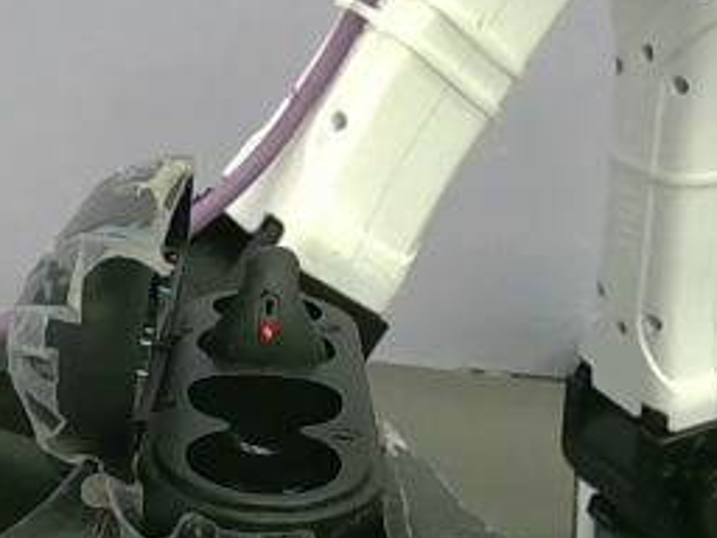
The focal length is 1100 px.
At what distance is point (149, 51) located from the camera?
0.830m

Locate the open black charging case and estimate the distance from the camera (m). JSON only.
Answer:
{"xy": [259, 441], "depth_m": 0.118}

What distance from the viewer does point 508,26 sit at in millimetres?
364

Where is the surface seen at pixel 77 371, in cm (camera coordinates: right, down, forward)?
(-2.7, 1.0, 10.2)

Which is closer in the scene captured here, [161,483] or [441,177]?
[161,483]

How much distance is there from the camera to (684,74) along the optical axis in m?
0.419

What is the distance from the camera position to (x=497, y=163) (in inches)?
32.32

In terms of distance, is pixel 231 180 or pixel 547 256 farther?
pixel 547 256

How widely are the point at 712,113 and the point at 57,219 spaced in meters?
0.615

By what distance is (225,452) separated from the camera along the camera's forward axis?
0.113m

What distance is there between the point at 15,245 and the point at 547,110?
1.496 feet

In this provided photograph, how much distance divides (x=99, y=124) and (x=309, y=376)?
0.773 meters

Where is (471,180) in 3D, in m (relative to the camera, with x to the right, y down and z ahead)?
(0.083, -0.065, 0.831)

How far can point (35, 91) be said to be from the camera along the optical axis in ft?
2.823

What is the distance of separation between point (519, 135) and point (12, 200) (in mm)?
421

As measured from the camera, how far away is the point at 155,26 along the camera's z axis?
2.691 ft

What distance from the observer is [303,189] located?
355 mm

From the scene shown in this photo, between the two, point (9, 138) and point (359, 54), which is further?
point (9, 138)
